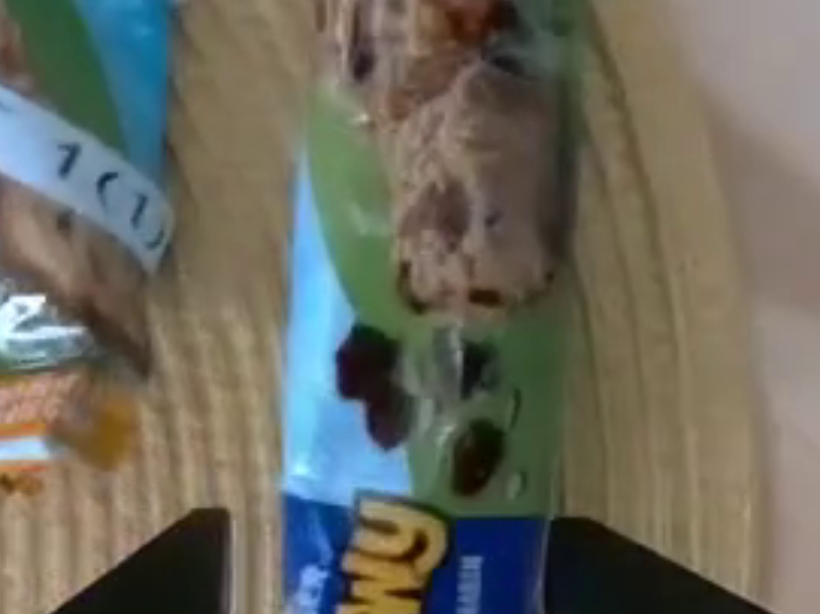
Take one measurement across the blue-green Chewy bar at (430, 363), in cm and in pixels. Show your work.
True size ≈ 3.4 cm
Opposite edges: (285, 353), (560, 372)
Size in pixels = sqrt((560 - 285)^2 + (372 - 353)^2) = 276 px
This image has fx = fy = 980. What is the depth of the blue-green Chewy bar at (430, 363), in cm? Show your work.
Distance from the camera = focal length * true size / size in pixels = 980 * 3.4 / 276 = 12.1 cm
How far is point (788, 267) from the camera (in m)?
0.128
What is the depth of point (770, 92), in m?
0.126
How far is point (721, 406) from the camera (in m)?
0.129
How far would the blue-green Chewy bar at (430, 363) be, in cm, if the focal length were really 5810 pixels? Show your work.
Distance from the camera = focal length * true size / size in pixels = 5810 * 3.4 / 276 = 71.6 cm
